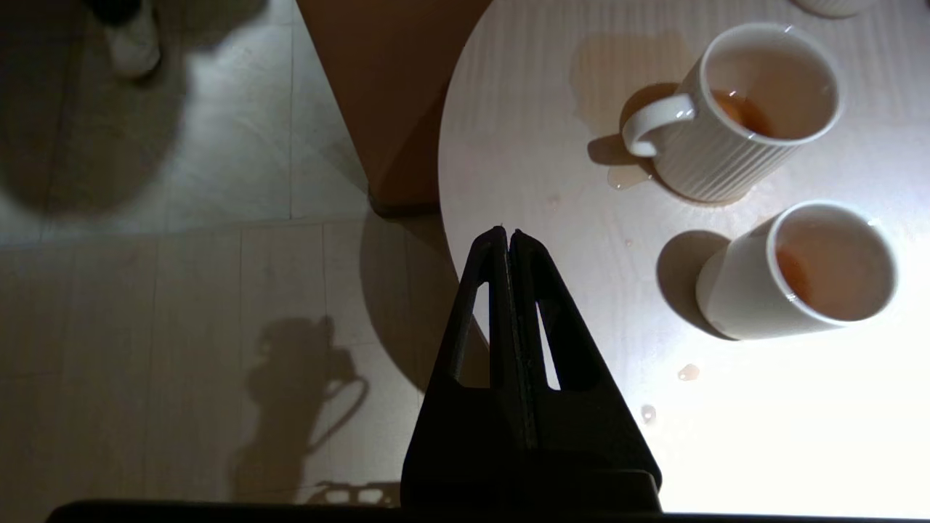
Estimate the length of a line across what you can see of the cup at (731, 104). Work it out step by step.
Physical size ≈ 8.7 cm
Edges: (694, 65), (784, 160)
Size in the image = √((784 - 694)² + (160 - 65)²) = 131 px
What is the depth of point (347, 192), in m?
1.218
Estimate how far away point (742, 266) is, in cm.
30.2
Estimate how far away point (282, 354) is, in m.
1.113
